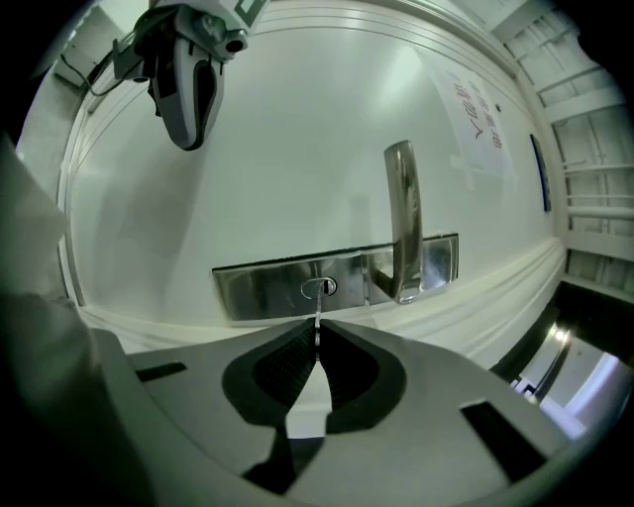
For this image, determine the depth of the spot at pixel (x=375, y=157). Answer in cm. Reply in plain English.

About 16.3 centimeters.

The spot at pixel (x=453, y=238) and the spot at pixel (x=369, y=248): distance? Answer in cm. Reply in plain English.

Around 13.0 centimeters, point to point.

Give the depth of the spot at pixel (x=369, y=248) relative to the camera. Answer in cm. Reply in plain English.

Close to 17.5 centimeters.

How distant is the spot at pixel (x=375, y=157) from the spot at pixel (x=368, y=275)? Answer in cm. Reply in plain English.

Straight line: 14.6 centimeters.

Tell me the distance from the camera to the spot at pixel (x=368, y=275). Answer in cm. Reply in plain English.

16.7 centimeters from the camera.

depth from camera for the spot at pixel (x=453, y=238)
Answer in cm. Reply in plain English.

Somewhere near 16.9 centimeters.

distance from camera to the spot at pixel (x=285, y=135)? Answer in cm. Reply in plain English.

15.9 centimeters.

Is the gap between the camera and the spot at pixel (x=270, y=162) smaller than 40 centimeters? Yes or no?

yes

